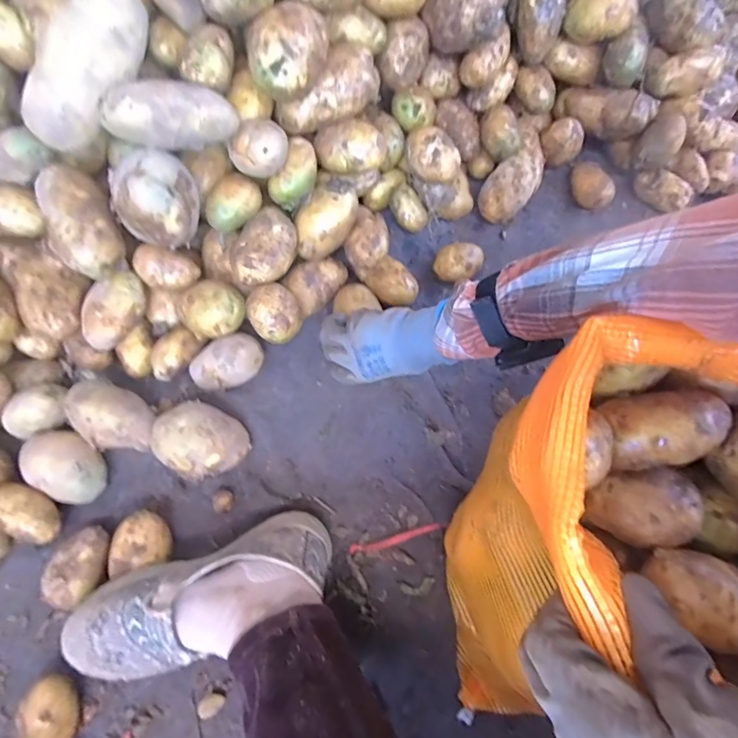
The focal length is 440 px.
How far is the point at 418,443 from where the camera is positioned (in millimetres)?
512

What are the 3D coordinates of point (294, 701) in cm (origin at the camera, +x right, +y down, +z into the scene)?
(-5.2, 23.3, 30.8)

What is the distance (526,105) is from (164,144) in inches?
19.89

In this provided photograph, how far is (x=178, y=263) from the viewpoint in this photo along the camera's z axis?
495mm

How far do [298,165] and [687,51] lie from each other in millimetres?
548

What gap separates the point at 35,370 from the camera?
514 mm

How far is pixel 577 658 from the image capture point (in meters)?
0.188

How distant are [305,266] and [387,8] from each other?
315 millimetres

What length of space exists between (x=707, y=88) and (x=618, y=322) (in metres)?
0.606

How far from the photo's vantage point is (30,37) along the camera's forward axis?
44.4 centimetres

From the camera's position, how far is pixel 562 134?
2.030 feet

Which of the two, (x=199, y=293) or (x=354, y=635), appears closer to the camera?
(x=354, y=635)

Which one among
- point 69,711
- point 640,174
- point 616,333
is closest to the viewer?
point 616,333

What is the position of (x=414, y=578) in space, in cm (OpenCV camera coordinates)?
(4.7, 21.8, 45.8)

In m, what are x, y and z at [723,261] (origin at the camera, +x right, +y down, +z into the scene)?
(0.180, -0.055, 0.224)

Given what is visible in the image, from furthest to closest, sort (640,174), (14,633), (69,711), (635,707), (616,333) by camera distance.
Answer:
(640,174) → (14,633) → (69,711) → (616,333) → (635,707)

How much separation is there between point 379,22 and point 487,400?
1.528 feet

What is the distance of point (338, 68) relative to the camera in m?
0.494

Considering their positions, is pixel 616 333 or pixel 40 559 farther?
pixel 40 559

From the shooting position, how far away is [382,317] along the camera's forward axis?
1.530 ft

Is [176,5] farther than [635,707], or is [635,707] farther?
[176,5]

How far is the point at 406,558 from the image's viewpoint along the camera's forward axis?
1.524ft

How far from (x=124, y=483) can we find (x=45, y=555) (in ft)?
0.319
